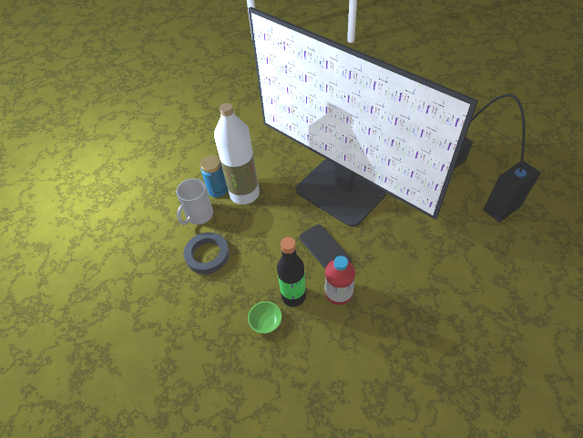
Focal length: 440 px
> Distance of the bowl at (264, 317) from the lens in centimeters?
Roughly 104.2 cm from the viewpoint.
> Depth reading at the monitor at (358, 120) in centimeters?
The camera is 101.5 cm from the monitor at (358, 120).
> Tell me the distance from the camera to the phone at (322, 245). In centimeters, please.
114.9 cm.
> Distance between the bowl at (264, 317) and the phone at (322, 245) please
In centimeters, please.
About 24.4 cm, straight-line.
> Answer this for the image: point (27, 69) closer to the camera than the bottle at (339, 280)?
No.
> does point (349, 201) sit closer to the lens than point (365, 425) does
No.
